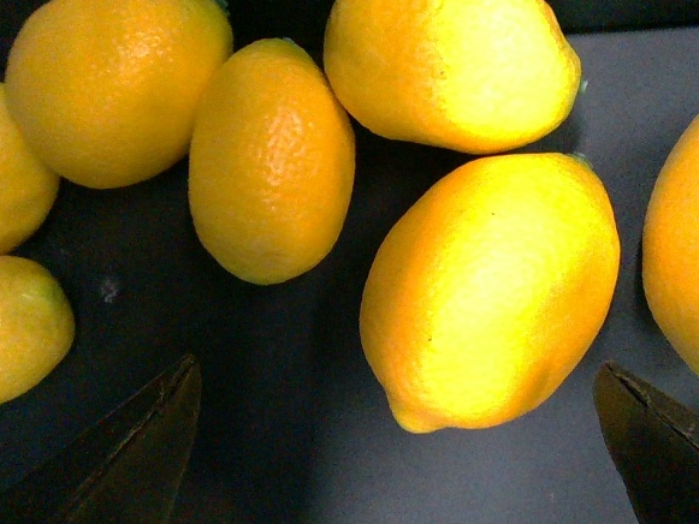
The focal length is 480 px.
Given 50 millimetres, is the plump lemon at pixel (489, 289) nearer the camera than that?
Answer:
Nope
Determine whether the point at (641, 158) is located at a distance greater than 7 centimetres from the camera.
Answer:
Yep
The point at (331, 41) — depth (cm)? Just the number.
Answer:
14.7
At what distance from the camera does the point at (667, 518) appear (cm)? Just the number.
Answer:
7.8
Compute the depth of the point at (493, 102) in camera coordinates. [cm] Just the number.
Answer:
13.2
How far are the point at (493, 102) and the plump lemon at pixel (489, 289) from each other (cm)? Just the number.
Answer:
5.4
